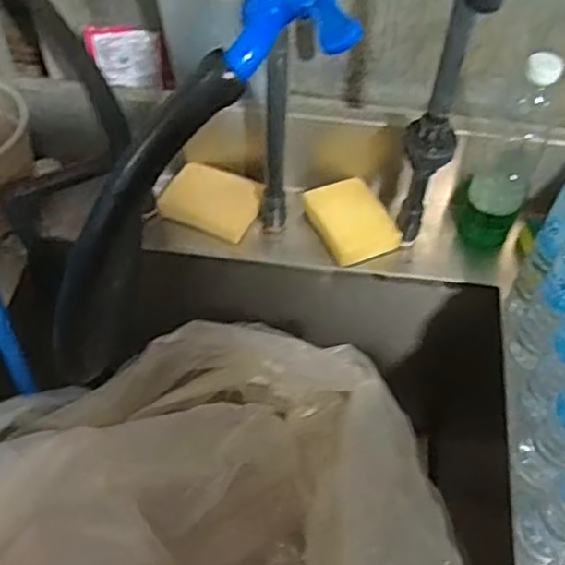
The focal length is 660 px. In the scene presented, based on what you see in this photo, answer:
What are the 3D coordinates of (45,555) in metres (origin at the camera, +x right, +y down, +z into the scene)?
(-0.149, 0.171, 0.395)

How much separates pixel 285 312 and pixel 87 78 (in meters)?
0.324

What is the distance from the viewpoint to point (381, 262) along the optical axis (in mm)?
759

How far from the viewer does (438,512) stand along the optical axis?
47.8cm

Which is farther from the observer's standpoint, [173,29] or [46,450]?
[173,29]

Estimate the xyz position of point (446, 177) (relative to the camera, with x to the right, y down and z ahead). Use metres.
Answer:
(0.194, -0.116, 0.805)

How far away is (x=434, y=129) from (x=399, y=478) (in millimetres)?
329

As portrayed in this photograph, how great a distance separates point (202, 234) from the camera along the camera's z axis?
77.3 centimetres

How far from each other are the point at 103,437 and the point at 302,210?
424 millimetres

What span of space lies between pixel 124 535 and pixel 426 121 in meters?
0.454

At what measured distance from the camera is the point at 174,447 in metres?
0.543

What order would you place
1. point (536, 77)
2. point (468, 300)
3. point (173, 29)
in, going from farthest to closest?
point (468, 300), point (173, 29), point (536, 77)

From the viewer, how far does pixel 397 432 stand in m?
0.549

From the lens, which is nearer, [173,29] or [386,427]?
[386,427]

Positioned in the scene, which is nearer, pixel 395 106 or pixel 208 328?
pixel 208 328

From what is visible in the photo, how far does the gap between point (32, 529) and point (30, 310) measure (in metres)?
0.392

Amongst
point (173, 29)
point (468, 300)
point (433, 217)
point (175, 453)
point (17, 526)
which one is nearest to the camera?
point (17, 526)

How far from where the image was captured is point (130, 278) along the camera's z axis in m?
0.665

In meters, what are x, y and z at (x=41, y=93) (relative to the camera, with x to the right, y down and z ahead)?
(-0.247, -0.186, 0.748)

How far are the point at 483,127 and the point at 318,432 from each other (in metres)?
0.399

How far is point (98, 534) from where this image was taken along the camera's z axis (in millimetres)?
423

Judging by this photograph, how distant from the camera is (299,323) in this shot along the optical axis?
0.815 meters

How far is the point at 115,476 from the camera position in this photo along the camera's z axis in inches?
17.35
